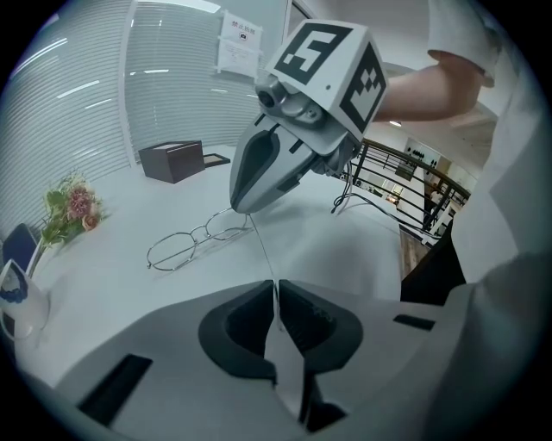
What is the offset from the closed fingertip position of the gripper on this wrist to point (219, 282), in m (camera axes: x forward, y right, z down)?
(0.018, -0.070, 0.017)

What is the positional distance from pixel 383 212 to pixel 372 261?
0.658 ft

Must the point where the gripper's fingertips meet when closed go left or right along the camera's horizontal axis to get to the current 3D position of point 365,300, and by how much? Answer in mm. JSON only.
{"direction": "right", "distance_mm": 98}

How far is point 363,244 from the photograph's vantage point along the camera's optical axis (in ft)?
0.638

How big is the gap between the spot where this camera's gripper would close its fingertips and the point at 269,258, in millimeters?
54

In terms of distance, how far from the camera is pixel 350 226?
0.745 ft

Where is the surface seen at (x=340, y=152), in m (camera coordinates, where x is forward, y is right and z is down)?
(0.099, 0.056, -0.057)

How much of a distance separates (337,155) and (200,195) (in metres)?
0.272

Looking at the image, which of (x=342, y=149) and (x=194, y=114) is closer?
(x=342, y=149)

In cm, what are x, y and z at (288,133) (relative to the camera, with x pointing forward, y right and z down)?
(10.8, 1.2, -8.0)

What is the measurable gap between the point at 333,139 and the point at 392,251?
0.746 feet

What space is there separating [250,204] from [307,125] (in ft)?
0.298

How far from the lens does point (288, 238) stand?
0.193 m

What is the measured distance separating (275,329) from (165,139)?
0.917m

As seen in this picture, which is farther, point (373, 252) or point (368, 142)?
point (368, 142)

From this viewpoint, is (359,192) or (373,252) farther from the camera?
(359,192)

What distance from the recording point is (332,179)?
421mm

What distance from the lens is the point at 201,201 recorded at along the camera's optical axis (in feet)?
0.809

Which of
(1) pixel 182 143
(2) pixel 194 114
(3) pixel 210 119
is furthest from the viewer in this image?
(3) pixel 210 119

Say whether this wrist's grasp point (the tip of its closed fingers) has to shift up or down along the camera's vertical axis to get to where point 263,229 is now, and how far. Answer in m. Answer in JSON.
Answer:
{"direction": "up", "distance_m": 0.037}

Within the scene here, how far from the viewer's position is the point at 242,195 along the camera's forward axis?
136 mm

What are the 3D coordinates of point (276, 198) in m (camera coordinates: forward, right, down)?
(0.141, 0.001, -0.022)

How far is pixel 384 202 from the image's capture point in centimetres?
33.4

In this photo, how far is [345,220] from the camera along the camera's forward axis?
24.1 cm

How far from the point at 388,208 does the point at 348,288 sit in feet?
1.059

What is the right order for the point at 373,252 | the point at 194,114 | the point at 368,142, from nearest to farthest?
the point at 373,252 → the point at 194,114 → the point at 368,142

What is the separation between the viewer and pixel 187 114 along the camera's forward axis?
0.539 m
